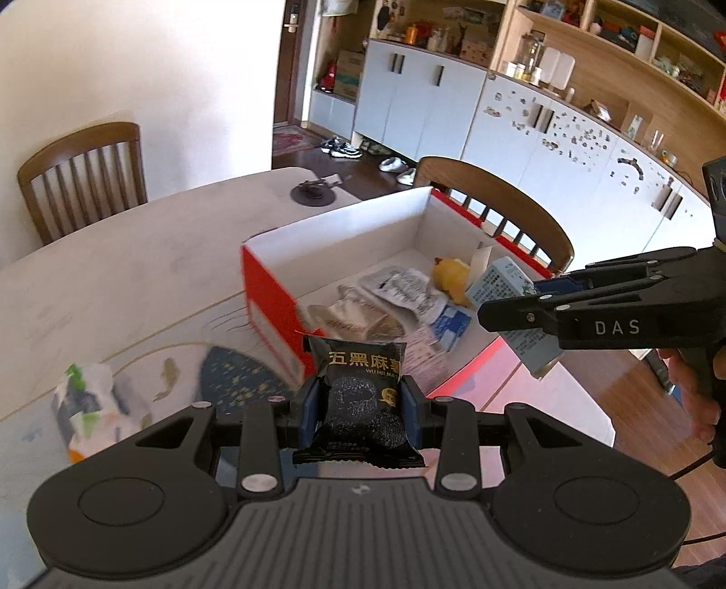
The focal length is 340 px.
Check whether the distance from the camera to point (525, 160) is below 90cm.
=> No
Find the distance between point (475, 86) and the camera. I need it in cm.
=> About 162cm
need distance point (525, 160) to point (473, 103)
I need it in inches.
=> About 19in
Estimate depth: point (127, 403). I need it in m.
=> About 0.27m
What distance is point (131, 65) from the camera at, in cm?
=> About 65cm
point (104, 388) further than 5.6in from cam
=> Yes
